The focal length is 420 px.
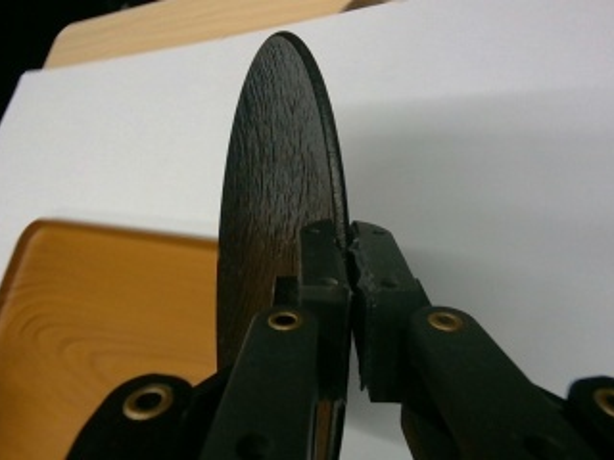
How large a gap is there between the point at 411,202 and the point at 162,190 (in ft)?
0.811

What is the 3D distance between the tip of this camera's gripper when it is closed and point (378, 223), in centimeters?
19.0

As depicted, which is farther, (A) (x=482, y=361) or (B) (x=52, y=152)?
(B) (x=52, y=152)

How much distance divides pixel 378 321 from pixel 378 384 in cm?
1.3

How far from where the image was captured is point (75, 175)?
0.488m

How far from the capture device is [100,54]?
57.6 cm

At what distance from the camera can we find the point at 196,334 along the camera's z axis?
334mm

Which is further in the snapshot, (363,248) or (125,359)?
(125,359)

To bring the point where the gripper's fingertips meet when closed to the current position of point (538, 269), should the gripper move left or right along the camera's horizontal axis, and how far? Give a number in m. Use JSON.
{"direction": "right", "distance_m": 0.127}

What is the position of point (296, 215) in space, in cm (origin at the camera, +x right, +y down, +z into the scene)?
(-0.4, -0.6, 16.0)

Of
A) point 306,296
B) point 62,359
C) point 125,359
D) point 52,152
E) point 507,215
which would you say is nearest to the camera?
point 306,296

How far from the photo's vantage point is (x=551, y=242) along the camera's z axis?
244 millimetres

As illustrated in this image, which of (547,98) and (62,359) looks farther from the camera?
(62,359)

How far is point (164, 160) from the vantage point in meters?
0.424

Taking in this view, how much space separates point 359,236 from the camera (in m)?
0.103

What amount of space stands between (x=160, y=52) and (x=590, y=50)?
1.403ft

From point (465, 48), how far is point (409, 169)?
10.2cm

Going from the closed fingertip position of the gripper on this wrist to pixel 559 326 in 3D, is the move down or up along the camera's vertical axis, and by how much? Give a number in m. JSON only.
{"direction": "down", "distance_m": 0.047}

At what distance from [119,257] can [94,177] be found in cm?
12.3

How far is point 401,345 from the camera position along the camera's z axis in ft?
0.252

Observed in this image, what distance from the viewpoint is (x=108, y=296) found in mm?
395

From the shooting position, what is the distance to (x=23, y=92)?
613 mm

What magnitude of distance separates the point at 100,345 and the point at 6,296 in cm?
18.0

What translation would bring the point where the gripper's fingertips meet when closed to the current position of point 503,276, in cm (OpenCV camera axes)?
(11.0, 2.2, 13.8)

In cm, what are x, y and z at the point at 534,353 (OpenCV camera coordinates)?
(12.7, 6.9, 23.1)

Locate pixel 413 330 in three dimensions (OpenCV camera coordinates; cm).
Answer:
(1.8, 1.7, 7.1)

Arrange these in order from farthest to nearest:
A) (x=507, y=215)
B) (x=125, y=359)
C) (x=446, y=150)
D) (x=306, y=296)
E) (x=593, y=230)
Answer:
(x=125, y=359) > (x=446, y=150) > (x=507, y=215) > (x=593, y=230) > (x=306, y=296)
